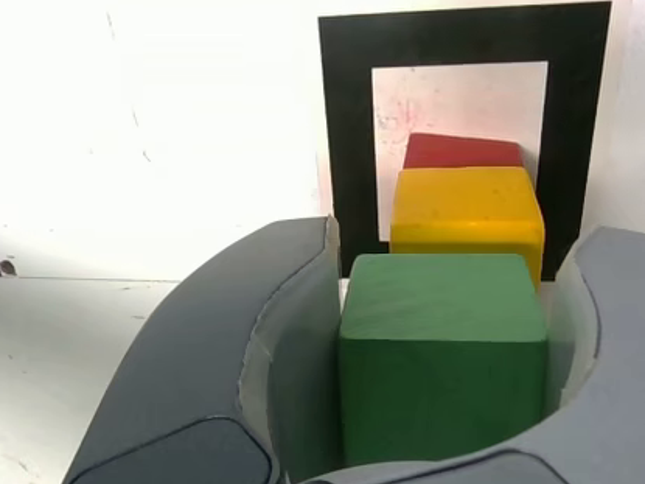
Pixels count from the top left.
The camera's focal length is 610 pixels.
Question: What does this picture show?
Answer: A gripper's grey fingers are around a block, with two more blocks lined up behind it near a black square outline on a white surface.

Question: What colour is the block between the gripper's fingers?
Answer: Green

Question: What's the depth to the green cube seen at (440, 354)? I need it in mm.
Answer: roughly 109 mm

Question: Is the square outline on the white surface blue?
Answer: No, the square outline is black.

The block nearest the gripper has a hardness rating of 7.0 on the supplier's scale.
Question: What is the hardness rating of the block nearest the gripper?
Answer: 7.0 on the supplier's scale

